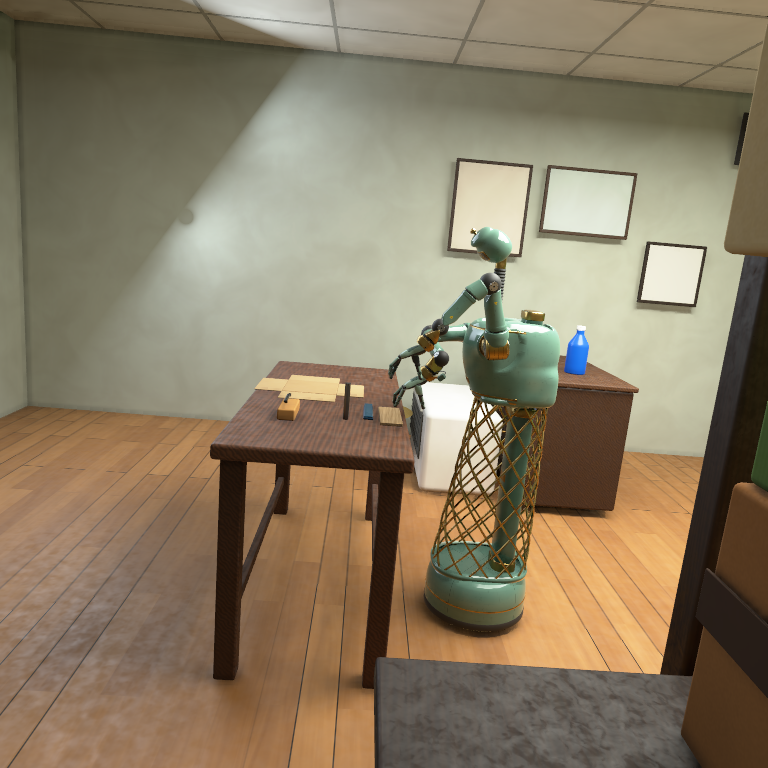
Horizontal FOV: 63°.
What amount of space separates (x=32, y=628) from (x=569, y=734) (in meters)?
1.879

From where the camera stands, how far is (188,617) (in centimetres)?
231.0

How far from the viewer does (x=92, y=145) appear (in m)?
4.386

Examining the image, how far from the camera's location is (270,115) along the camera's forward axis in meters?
4.370

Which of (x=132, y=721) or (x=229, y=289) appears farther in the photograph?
(x=229, y=289)

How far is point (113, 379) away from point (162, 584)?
2654 millimetres

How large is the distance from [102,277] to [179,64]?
159.2cm

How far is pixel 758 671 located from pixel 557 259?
3976 mm

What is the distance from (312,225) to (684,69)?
8.751ft

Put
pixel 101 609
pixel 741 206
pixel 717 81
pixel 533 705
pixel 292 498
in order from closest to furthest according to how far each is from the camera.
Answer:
1. pixel 741 206
2. pixel 533 705
3. pixel 101 609
4. pixel 292 498
5. pixel 717 81

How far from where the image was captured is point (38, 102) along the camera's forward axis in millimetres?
4319

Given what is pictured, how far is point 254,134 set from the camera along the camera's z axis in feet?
14.417

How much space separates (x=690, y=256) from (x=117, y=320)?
4260 millimetres

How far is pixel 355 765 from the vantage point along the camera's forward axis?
171.4cm

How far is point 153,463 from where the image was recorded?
3.810m

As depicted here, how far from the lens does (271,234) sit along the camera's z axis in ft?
14.897

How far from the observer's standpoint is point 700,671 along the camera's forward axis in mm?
1134

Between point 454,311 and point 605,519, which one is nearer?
point 454,311

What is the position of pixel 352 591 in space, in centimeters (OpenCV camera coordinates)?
(-13.1, 86.1, 258.2)

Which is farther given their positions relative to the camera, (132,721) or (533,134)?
(533,134)

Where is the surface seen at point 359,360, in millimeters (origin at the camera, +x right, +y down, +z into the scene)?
(-187, -179, 4751)

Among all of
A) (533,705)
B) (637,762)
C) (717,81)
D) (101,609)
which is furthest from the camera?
(717,81)

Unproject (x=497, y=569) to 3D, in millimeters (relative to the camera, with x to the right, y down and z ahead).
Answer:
(445, 727, 2439)
